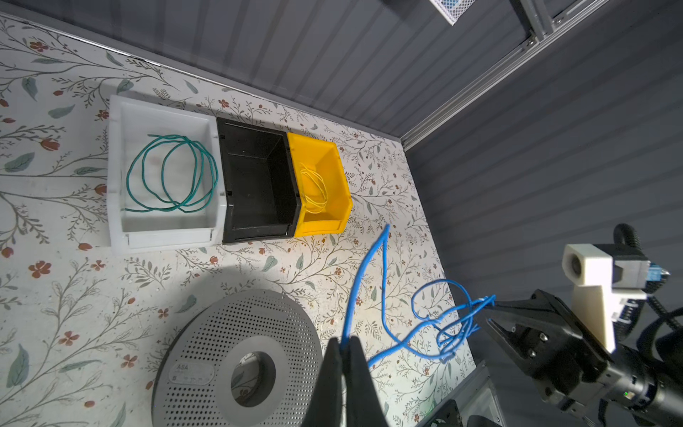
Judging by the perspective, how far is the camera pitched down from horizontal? 46 degrees
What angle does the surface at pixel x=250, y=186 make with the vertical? 89 degrees
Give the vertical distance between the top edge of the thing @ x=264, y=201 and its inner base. 76 millimetres
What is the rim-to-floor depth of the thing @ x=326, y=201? 73 millimetres
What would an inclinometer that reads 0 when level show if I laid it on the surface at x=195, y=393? 2 degrees
